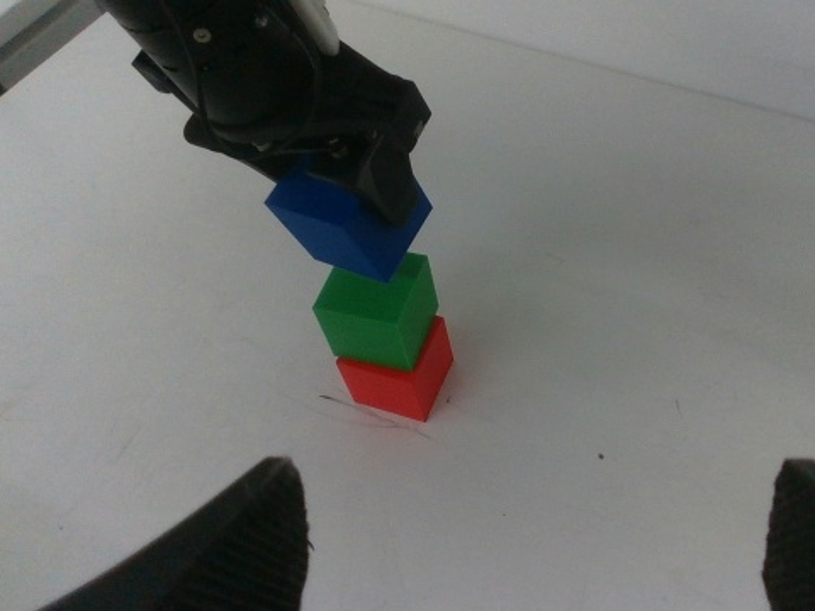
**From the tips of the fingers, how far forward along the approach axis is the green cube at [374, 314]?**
Roughly 11.0 inches.

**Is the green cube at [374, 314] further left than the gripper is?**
yes

